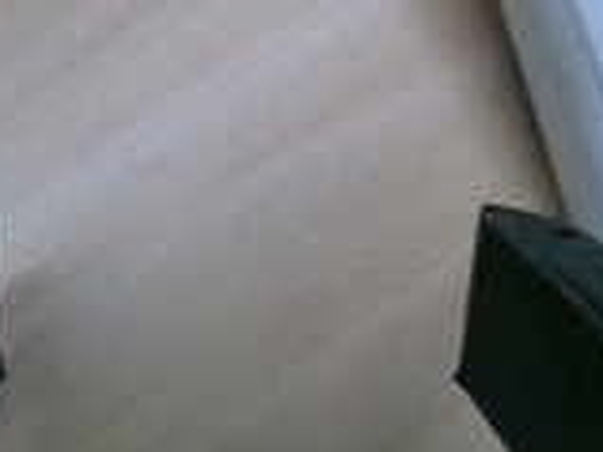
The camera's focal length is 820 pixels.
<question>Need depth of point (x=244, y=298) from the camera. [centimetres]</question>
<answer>12.6 centimetres</answer>
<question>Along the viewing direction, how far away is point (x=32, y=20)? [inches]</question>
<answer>4.9 inches</answer>
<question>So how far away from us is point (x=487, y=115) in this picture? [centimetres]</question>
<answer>14.1 centimetres</answer>
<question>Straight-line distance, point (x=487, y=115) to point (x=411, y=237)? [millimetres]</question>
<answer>25 millimetres</answer>
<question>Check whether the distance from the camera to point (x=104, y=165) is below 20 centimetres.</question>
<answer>yes</answer>
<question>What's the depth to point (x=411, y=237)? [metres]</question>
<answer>0.134 metres</answer>
